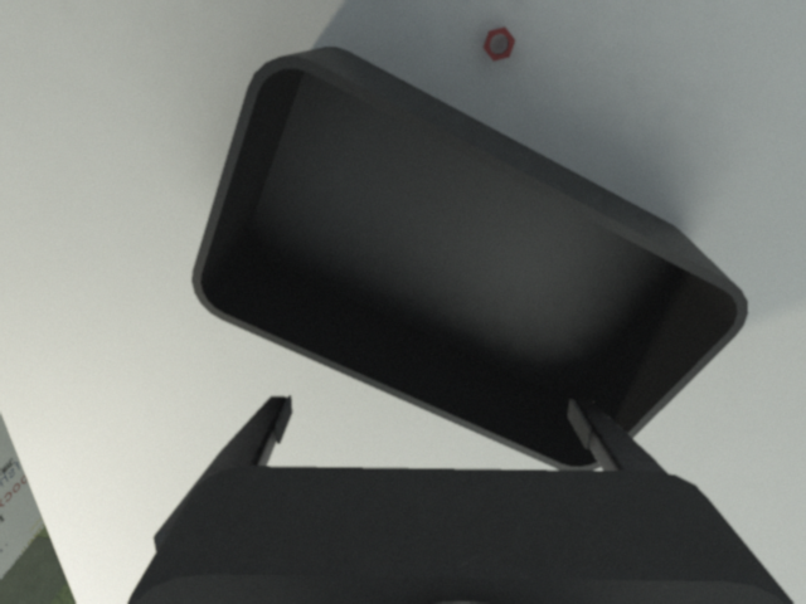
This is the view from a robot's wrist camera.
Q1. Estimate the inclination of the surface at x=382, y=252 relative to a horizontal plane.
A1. 0 deg

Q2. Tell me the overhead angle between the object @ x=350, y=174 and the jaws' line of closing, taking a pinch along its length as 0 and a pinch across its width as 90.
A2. 25 deg

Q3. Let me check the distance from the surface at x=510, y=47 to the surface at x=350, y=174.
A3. 9.8 centimetres

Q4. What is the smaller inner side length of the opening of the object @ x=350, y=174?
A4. 11.8 centimetres

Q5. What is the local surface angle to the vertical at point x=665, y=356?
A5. 0 deg

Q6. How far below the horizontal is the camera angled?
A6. 61 deg

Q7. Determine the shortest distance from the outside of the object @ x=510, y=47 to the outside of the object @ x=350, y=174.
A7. 2.7 centimetres

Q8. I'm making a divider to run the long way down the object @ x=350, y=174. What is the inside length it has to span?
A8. 22.0 centimetres

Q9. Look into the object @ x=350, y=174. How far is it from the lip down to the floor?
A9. 6.4 centimetres

